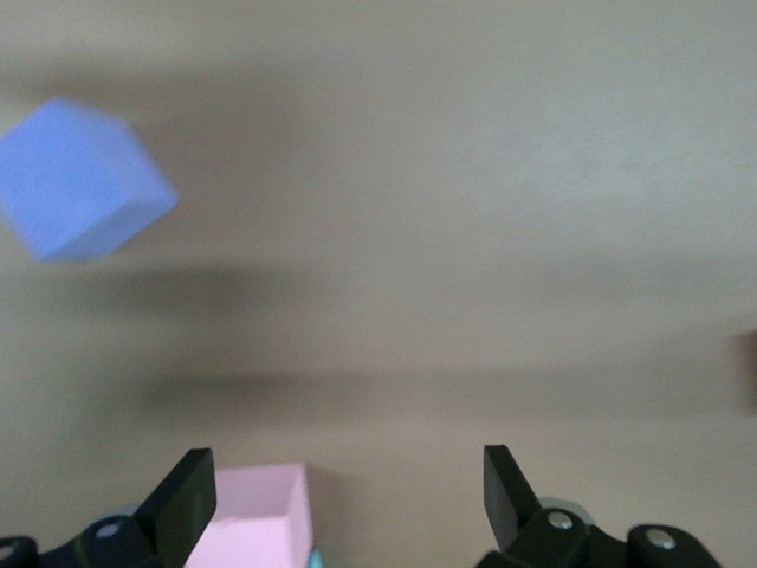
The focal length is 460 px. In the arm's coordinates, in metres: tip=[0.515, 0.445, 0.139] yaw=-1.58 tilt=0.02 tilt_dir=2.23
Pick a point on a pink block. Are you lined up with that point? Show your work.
Pink block: pixel (258, 529)
Going straight down, the gripper lands at: (366, 349)
Error right in the picture ≈ -0.060 m
Error up in the picture ≈ -0.089 m
Picture right, in the arm's axes = (cos(yaw), sin(yaw)) = (cos(-1.58), sin(-1.58)) = (-0.009, -1.000)
Picture up, in the arm's axes = (-sin(yaw), cos(yaw)) = (1.000, -0.009)
Move = error right × picture right + error up × picture up = -0.060 × (-0.009, -1.000) + (-0.089) × (1.000, -0.009) = (-0.088, 0.061) m
New position = tip + move = (0.515, 0.445) + (-0.088, 0.061) = (0.427, 0.506) m
Distance to move = √((-0.088)² + 0.061²) = 0.107 m
Lined up (within 0.02 m)? 0.107 ≥ 0.02, so no
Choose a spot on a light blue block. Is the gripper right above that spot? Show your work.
Light blue block: pixel (83, 186)
Going straight down, the gripper lands at: (366, 349)
Error right in the picture ≈ -0.137 m
Error up in the picture ≈ 0.103 m
Picture right, in the arm's axes = (cos(yaw), sin(yaw)) = (cos(-1.58), sin(-1.58)) = (-0.009, -1.000)
Picture up, in the arm's axes = (-sin(yaw), cos(yaw)) = (1.000, -0.009)
Move = error right × picture right + error up × picture up = -0.137 × (-0.009, -1.000) + 0.103 × (1.000, -0.009) = (0.104, 0.136) m
New position = tip + move = (0.515, 0.445) + (0.104, 0.136) = (0.619, 0.581) m
Distance to move = √(0.104² + 0.136²) = 0.171 m
Lined up (within 0.02 m)? 0.171 ≥ 0.02, so no
